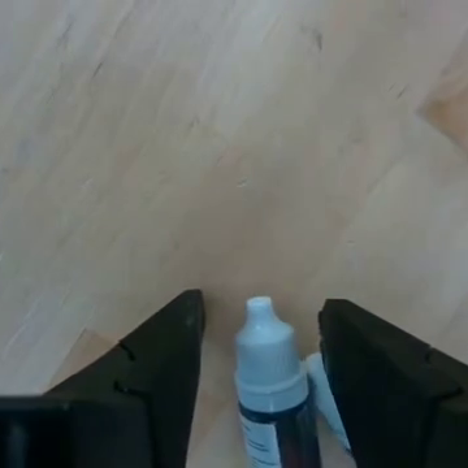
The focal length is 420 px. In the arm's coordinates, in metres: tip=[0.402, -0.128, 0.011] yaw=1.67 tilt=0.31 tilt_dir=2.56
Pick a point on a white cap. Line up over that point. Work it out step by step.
White cap: pixel (271, 381)
Spot straight below the gripper: (263, 311)
Offset right in the picture ≈ -0.001 m
Offset up in the picture ≈ -0.014 m
Picture right, in the arm's axes = (cos(yaw), sin(yaw)) = (cos(1.67), sin(1.67)) = (-0.099, 0.995)
Picture up, in the arm's axes = (-sin(yaw), cos(yaw)) = (-0.995, -0.099)
Move = offset right * picture right + offset up * picture up = -0.001 * (-0.099, 0.995) + (-0.014) * (-0.995, -0.099) = (0.014, 0.000) m
Target = tip + move = (0.402, -0.128) + (0.014, 0.000) = (0.416, -0.128) m
Length of the move = sqrt(0.014^2 + 0.000^2) = 0.014 m
Lined up already (within 0.02 m)? 0.014 < 0.02, so yes
